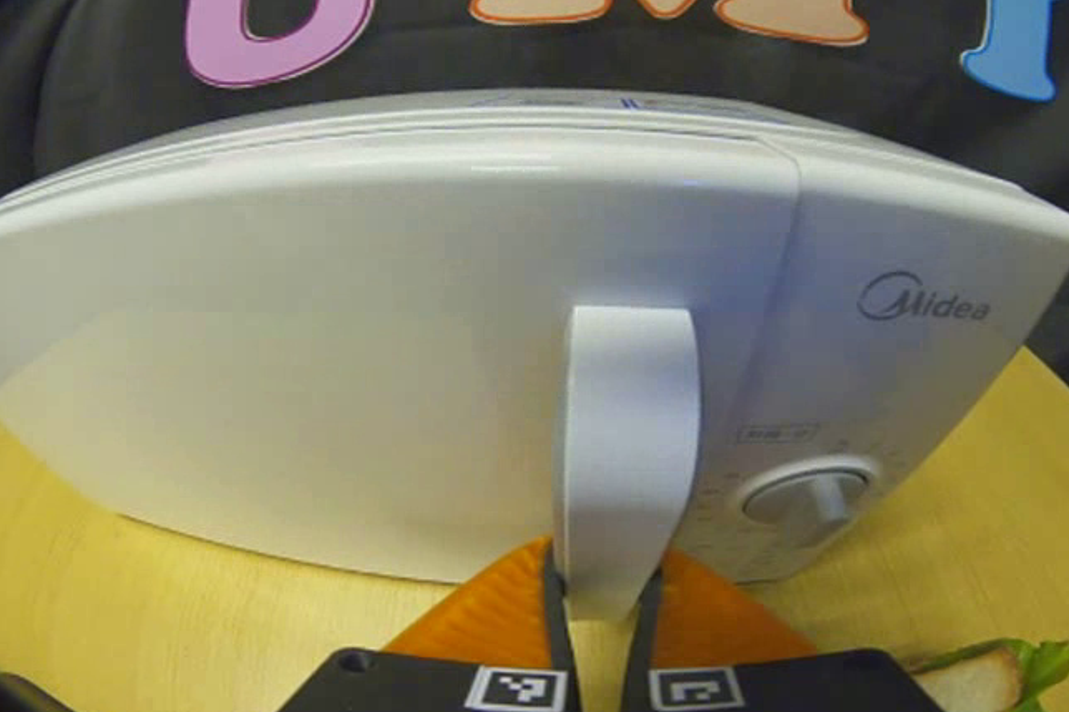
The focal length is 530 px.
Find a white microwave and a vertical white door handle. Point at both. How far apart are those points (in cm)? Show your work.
White microwave: at (339, 370), depth ≈ 11.9 cm
Vertical white door handle: at (629, 419), depth ≈ 9.5 cm
Difference in the image plane ≈ 7.1 cm
Depth difference = 11.9 − 9.5 = 2.4 cm
Total distance = √(difference in the image plane² + depth difference²) = √(7.1² + 2.4²) = 7.5 cm
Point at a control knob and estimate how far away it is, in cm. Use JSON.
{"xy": [812, 493], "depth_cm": 14.6}
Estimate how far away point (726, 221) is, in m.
0.09
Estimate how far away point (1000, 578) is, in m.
0.22
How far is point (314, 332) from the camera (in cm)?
11.1
